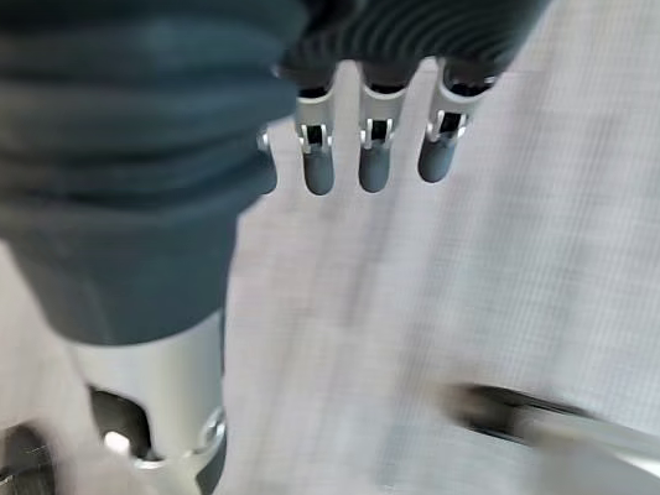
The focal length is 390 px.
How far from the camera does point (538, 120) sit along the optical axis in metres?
0.600

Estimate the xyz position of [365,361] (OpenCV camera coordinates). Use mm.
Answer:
(59, 191, 647)

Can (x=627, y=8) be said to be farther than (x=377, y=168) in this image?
Yes

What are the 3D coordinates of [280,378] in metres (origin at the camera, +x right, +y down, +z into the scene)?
(-0.092, 0.245, 0.712)

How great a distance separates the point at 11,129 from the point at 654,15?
29.97 inches

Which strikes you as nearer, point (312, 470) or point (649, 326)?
point (649, 326)

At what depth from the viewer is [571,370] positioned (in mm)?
533

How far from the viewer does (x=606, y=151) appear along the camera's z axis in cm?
56.1

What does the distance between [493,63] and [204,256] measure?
0.207 ft

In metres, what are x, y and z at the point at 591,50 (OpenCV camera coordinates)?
(0.360, -0.273, 0.588)

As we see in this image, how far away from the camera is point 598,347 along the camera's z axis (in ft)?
1.730

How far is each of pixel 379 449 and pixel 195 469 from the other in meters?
0.624

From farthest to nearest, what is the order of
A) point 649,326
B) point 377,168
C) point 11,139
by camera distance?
1. point 649,326
2. point 377,168
3. point 11,139

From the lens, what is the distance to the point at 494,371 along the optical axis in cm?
56.7

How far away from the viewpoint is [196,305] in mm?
53

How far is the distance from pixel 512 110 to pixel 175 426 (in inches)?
26.33

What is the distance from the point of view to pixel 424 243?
0.638m

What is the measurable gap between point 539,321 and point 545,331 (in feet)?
0.048

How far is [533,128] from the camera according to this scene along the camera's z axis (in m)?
0.602

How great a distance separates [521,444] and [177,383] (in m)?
0.608

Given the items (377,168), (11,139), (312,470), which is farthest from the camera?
(312,470)

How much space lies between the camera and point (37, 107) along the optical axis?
34mm
